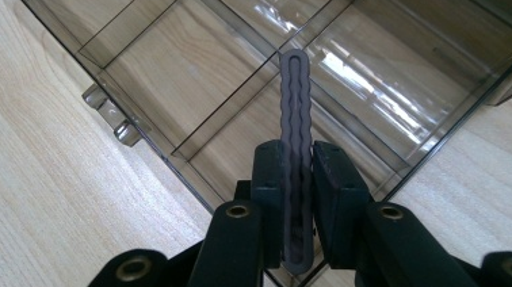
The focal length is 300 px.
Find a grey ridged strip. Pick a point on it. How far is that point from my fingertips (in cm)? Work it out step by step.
Where the fingertips would meet: pixel (296, 172), depth ≈ 11.2 cm
Grey ridged strip: pixel (294, 64), depth ≈ 10.0 cm
Forward = object depth − fingertip depth = 10.0 − 11.2 = -1.2 cm
Right of the fingertips ≈ -0.2 cm
Down from the fingertips ≈ -3.7 cm
Straight-line distance = √(forward² + right² + down²) = √((-1.2)² + (-0.2)² + (-3.7)²) = 3.9 cm
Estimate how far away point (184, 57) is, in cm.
15.4
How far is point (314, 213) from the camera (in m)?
0.091
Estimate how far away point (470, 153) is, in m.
0.131
